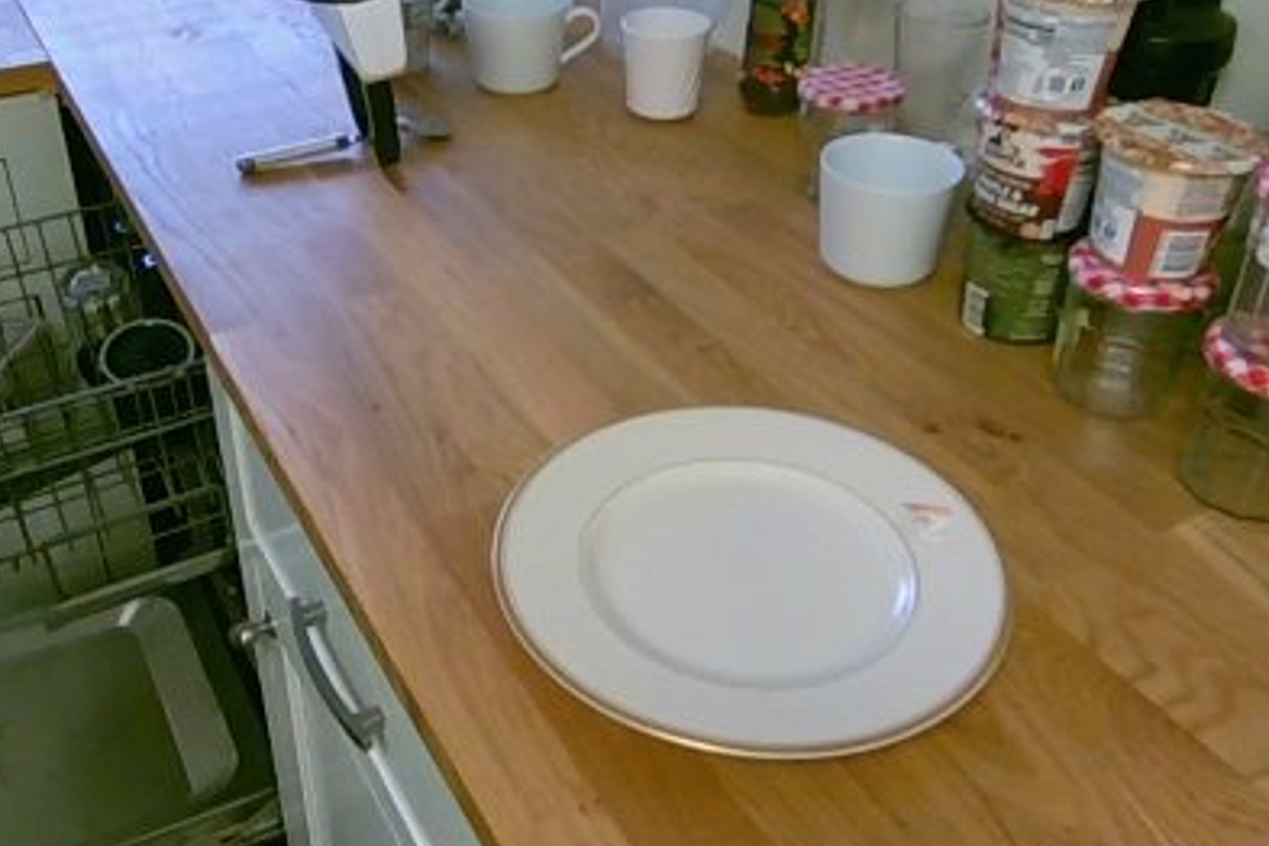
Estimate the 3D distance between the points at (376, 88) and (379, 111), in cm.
2.1
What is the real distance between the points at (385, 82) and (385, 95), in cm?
1.2
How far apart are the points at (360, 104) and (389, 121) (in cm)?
9.6
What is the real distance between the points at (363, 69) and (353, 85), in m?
0.154
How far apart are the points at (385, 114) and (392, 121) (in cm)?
0.9
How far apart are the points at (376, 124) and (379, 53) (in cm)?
8.8
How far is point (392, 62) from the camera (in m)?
0.969
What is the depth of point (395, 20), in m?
0.956
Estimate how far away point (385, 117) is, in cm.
103.8
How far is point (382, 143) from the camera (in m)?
1.052
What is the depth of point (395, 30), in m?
0.959
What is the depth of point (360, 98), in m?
1.121
